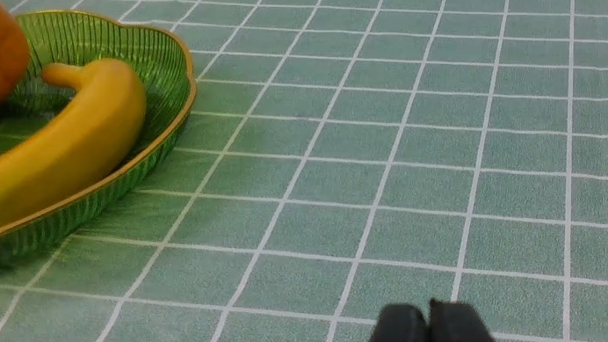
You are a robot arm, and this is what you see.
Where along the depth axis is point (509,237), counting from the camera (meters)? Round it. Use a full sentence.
From the lens, point (509,237) is about 0.36 m away.
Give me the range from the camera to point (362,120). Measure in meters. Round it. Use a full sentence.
The distance between the lens and point (362,120) is 0.46 m.
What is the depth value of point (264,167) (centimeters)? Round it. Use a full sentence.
The range from the camera to point (264,167) is 43 cm.
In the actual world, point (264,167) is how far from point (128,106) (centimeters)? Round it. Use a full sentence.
As the crow flies, point (264,167) to point (128,106) is 8 cm.
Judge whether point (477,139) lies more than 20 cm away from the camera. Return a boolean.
True
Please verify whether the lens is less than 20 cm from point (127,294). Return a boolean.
False
